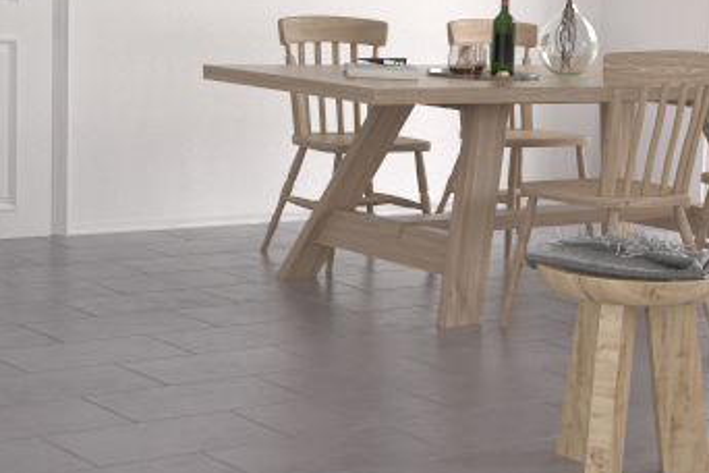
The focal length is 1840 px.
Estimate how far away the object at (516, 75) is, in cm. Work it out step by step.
Edge pixels: (425, 73), (541, 74)
True size ~ 39.6 cm
Size in the image = sqrt((541 - 425)**2 + (74 - 73)**2) = 116 px
Distance from the camera = focal length * true size / size in the image = 1840 * 39.6 / 116 = 628.1 cm
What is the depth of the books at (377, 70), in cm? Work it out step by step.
Edge pixels: (344, 68), (418, 68)
True size ~ 24.4 cm
Size in the image = 418 - 344 = 74 px
Distance from the camera = focal length * true size / size in the image = 1840 * 24.4 / 74 = 606.7 cm
